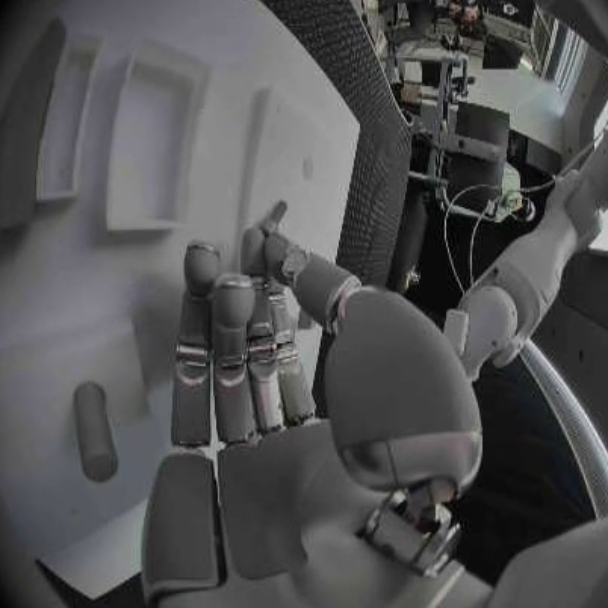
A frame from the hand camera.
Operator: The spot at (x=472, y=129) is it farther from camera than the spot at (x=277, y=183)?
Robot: yes
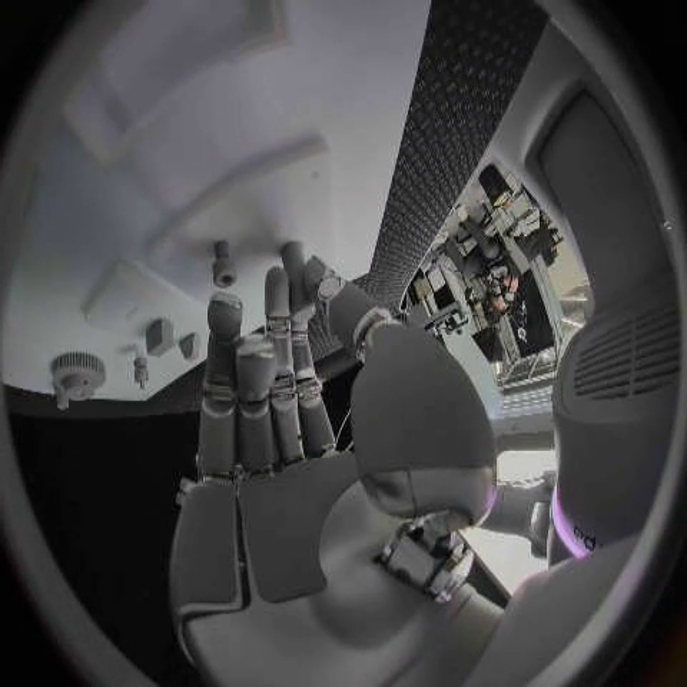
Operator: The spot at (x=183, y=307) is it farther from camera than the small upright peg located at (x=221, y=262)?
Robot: yes
